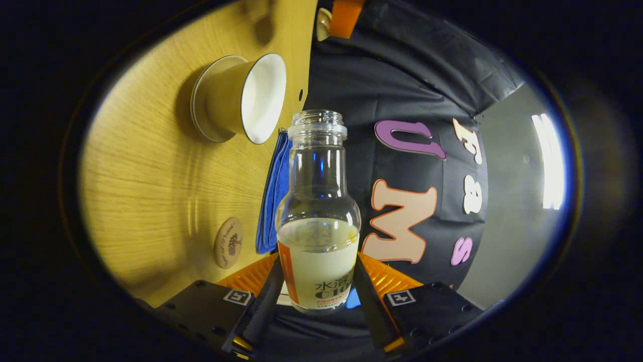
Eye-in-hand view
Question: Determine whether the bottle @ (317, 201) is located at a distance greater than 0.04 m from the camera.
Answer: Yes

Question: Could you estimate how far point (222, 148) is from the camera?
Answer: 0.166 m

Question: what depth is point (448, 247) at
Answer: 0.570 m

